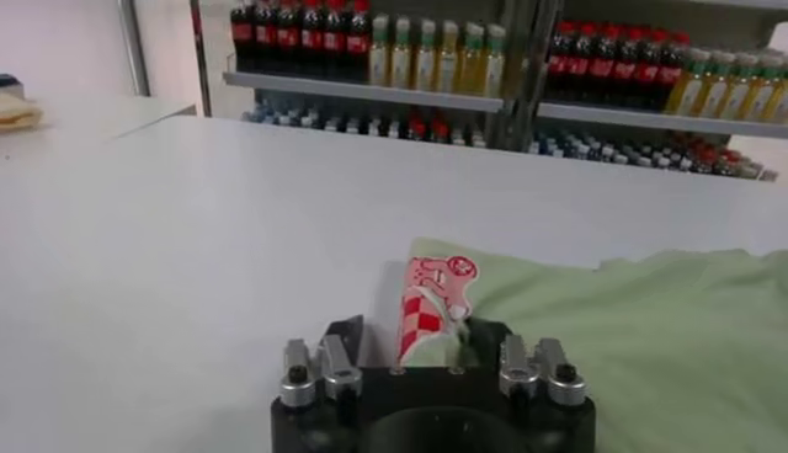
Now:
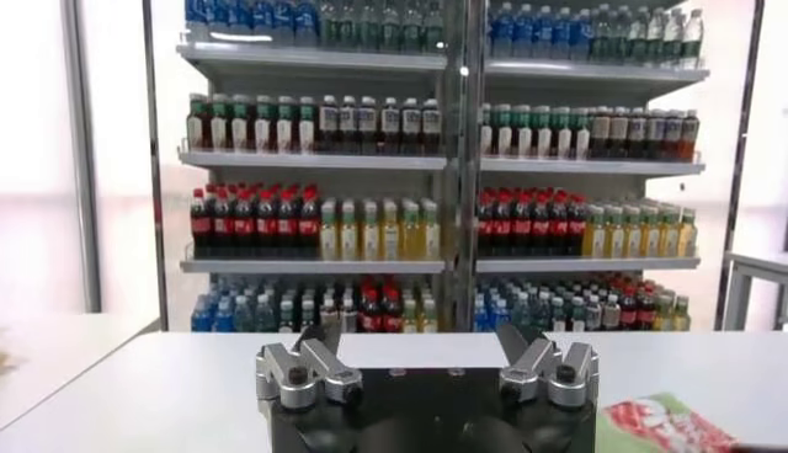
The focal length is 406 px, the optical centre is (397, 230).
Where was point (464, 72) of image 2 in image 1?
out of view
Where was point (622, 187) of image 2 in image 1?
[741, 31]
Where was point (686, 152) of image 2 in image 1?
out of view
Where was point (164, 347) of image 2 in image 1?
[200, 131]
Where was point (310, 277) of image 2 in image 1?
[356, 104]
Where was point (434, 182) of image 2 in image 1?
[506, 3]
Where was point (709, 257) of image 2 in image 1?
out of view
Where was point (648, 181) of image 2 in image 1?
[779, 25]
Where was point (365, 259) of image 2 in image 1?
[415, 88]
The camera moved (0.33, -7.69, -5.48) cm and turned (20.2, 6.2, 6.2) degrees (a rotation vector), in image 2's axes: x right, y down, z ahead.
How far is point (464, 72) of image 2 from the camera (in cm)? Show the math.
Match in image 1: out of view, so can't triangulate
Estimated depth: about 129.4 cm
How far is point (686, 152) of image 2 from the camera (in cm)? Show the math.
Match in image 1: out of view, so can't triangulate
Estimated depth: about 153.0 cm
